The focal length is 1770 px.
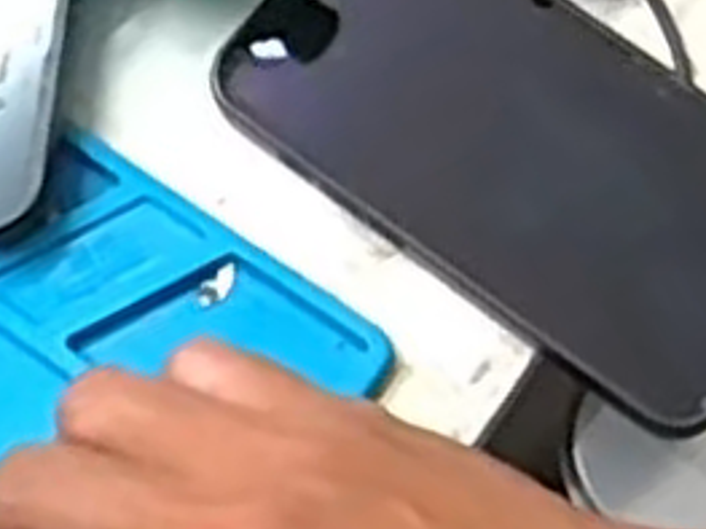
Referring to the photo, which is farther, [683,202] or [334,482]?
[683,202]

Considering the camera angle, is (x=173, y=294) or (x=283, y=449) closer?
(x=283, y=449)

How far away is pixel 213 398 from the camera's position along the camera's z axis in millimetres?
363

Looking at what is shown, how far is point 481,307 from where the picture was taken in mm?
419

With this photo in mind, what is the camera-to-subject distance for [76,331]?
1.370 feet

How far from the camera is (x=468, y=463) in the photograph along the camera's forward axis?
360 mm

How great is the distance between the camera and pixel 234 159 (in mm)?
438

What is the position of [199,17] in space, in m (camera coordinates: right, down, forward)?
(-0.039, -0.062, 0.449)

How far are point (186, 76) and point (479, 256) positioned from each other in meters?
0.088

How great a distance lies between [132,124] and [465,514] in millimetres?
149

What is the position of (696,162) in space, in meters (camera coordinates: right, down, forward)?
(0.082, -0.024, 0.416)

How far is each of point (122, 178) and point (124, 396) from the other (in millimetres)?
85

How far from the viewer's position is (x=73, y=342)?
417 millimetres

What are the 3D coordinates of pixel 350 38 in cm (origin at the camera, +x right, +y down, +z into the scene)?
(-0.1, -5.7, 44.2)

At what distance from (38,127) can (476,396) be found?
122 millimetres

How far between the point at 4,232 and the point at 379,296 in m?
0.090

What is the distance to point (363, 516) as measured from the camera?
334 millimetres

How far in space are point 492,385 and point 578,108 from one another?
70mm

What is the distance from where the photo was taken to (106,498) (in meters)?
0.343

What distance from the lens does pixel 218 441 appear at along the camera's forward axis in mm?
347

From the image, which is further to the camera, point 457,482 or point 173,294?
point 173,294
